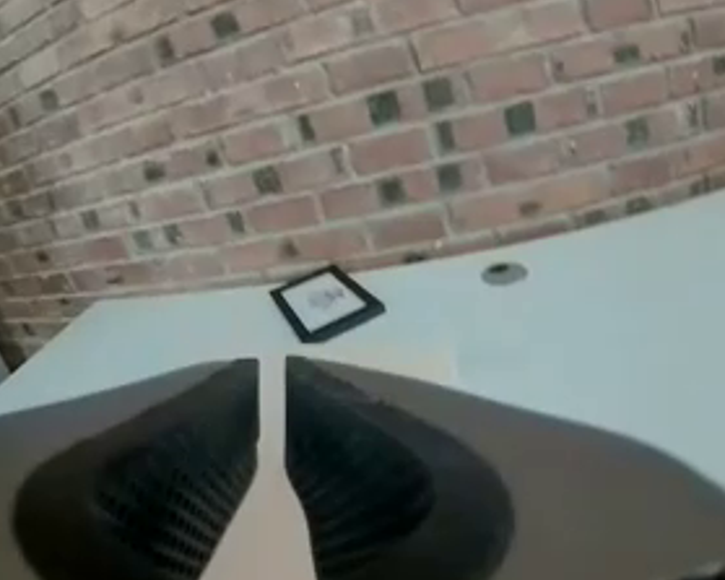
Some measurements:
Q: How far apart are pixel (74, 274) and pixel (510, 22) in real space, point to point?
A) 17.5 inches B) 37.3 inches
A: B) 37.3 inches
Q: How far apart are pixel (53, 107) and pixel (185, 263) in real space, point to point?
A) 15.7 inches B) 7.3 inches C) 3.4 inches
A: A) 15.7 inches
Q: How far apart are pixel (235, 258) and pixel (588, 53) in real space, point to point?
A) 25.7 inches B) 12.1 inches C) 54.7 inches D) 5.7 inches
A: A) 25.7 inches
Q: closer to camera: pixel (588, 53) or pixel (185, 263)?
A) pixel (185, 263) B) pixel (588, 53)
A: B) pixel (588, 53)
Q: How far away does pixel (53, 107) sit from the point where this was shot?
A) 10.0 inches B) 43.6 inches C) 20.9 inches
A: C) 20.9 inches
